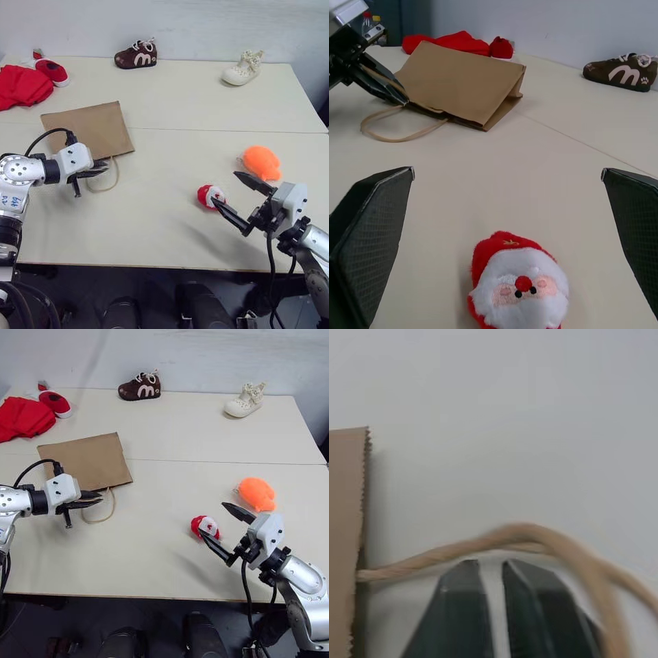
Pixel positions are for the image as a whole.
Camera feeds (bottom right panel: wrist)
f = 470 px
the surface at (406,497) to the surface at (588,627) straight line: 94mm
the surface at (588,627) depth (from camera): 69mm
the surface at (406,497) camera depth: 151mm
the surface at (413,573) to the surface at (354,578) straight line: 17mm
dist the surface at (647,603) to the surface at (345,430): 120mm
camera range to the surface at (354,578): 126mm
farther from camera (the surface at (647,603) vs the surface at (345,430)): the surface at (345,430)
